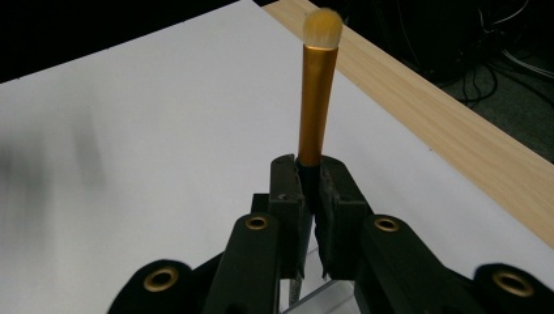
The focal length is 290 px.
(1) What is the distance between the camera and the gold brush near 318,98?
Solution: Roughly 79 millimetres from the viewpoint.
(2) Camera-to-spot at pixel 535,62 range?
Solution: Roughly 1376 millimetres.
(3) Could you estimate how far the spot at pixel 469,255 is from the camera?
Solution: The depth is 217 millimetres.
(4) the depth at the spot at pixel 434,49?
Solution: Roughly 1243 millimetres.
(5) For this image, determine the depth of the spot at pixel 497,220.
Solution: 232 millimetres from the camera.
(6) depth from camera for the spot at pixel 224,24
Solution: Close to 453 millimetres.
